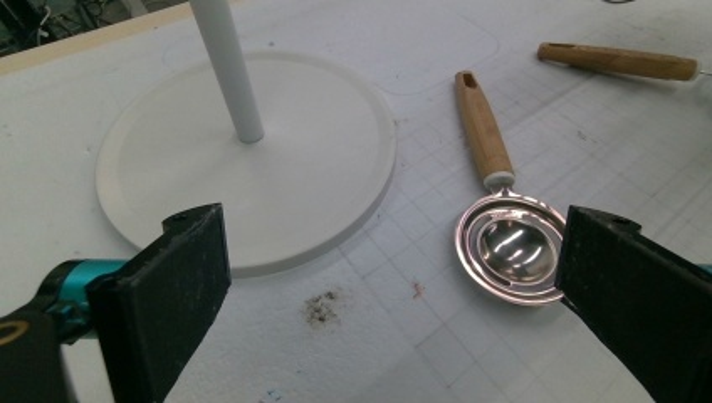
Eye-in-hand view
Relative to the camera, the point at (x=585, y=313) sits at a depth of 3.4 in.
As far as I can tell, the point at (x=84, y=366) is 7.3 in from the camera.
The distance from the camera to the point at (x=685, y=324) is 2.5 in.
